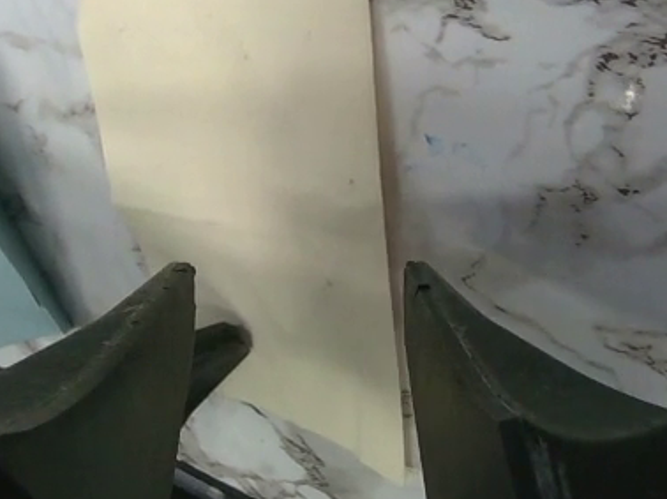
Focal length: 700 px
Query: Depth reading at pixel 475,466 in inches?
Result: around 3in
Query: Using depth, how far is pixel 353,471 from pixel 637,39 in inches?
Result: around 6in
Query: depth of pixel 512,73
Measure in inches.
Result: around 5in
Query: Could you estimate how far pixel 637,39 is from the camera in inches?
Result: around 5in
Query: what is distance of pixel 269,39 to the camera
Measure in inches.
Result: around 7in
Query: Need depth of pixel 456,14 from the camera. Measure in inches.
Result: around 5in
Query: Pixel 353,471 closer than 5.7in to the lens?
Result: no
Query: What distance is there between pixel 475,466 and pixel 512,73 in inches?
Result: around 3in
